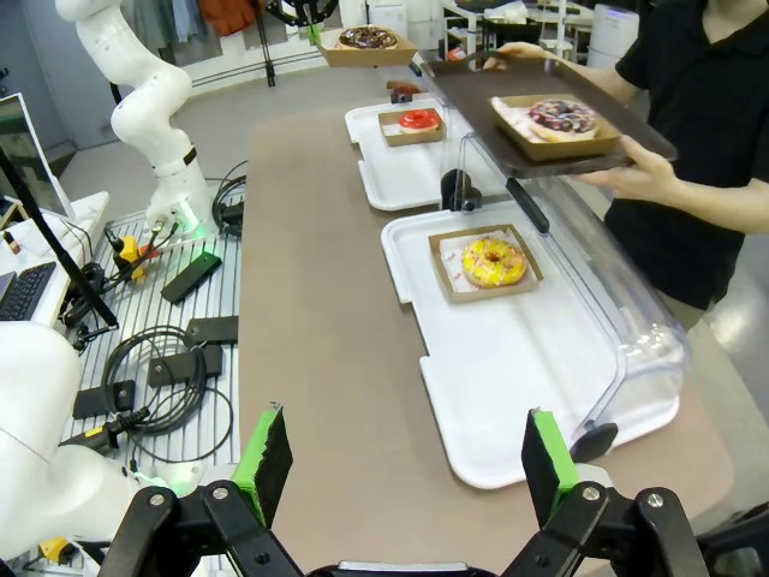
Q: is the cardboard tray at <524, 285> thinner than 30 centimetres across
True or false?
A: True.
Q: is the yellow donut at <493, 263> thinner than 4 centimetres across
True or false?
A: False.
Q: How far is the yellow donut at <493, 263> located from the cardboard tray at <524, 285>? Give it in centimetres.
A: Close to 5.6 centimetres.
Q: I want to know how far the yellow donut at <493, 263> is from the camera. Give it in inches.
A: Somewhere near 24.5 inches.
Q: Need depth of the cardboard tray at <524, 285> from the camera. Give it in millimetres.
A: I'd estimate 602 millimetres.
